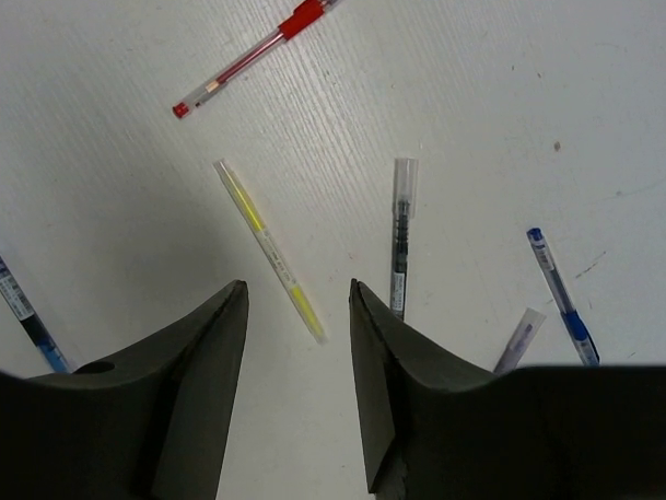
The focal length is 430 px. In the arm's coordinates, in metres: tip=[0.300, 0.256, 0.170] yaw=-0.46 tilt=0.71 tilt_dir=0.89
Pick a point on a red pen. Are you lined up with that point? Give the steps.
Red pen: pixel (202, 95)
Going straight down, the gripper lands at: (266, 225)
Error right in the image: about -0.039 m
Error up in the image: about 0.083 m
Image right, in the arm's axes = (cos(yaw), sin(yaw)) = (cos(-0.46), sin(-0.46)) = (0.896, -0.444)
Image up, in the arm's axes = (-sin(yaw), cos(yaw)) = (0.444, 0.896)
Move = error right * image right + error up * image up = -0.039 * (0.896, -0.444) + 0.083 * (0.444, 0.896) = (0.002, 0.092) m
New position = tip + move = (0.300, 0.256) + (0.002, 0.092) = (0.302, 0.348) m
Distance to move = sqrt(0.002^2 + 0.092^2) = 0.092 m
Lined up (within 0.02 m)? 0.092 >= 0.02, so no
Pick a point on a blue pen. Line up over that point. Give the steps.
Blue pen: pixel (580, 335)
Going straight down, the gripper lands at: (266, 225)
Error right in the image: about 0.268 m
Error up in the image: about -0.101 m
Image right, in the arm's axes = (cos(yaw), sin(yaw)) = (cos(-0.46), sin(-0.46)) = (0.896, -0.444)
Image up, in the arm's axes = (-sin(yaw), cos(yaw)) = (0.444, 0.896)
Move = error right * image right + error up * image up = 0.268 * (0.896, -0.444) + (-0.101) * (0.444, 0.896) = (0.195, -0.209) m
New position = tip + move = (0.300, 0.256) + (0.195, -0.209) = (0.495, 0.047) m
Distance to move = sqrt(0.195^2 + (-0.209)^2) = 0.286 m
Lined up to begin with (within 0.02 m)? 0.286 >= 0.02, so no
